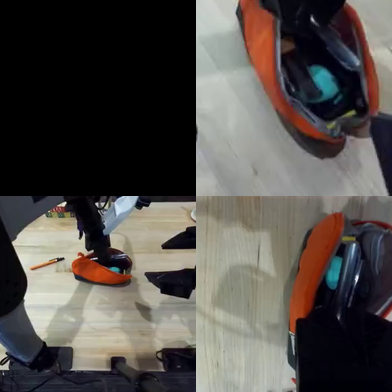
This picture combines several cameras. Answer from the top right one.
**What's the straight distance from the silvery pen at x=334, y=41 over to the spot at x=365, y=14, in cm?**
14.9

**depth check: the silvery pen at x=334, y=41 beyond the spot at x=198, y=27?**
no

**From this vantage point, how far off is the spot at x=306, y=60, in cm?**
42.3

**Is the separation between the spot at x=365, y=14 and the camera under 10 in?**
no

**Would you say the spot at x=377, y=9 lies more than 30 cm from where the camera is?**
yes

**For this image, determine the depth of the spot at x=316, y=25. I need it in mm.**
350

